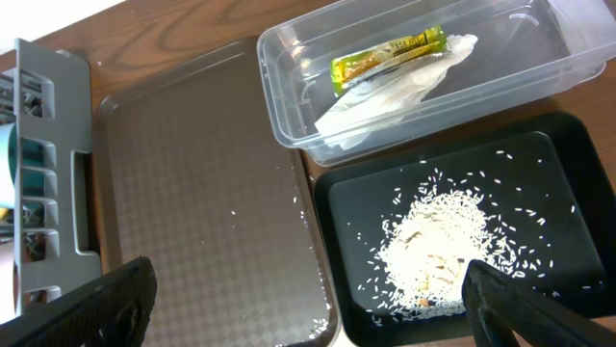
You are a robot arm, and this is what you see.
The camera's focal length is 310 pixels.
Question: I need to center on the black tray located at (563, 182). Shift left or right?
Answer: right

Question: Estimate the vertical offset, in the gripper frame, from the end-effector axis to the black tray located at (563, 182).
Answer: 7.2 centimeters down

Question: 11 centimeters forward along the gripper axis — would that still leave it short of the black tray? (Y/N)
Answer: Y

